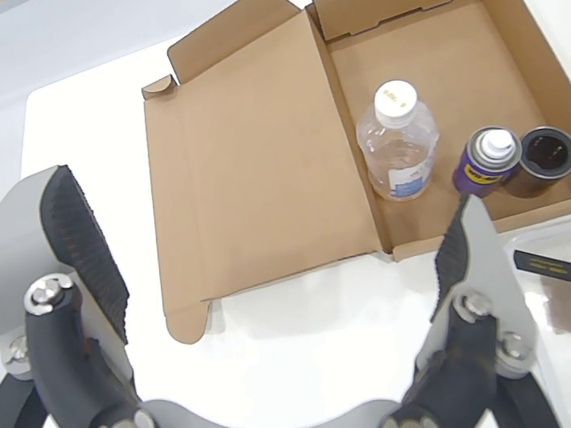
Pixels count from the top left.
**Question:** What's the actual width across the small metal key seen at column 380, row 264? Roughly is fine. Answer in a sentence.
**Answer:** I don't see a small metal key.

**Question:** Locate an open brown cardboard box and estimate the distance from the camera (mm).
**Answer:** column 229, row 142, 480 mm

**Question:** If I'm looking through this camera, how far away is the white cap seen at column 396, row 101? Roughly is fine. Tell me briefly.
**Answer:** About 273 mm from the camera.

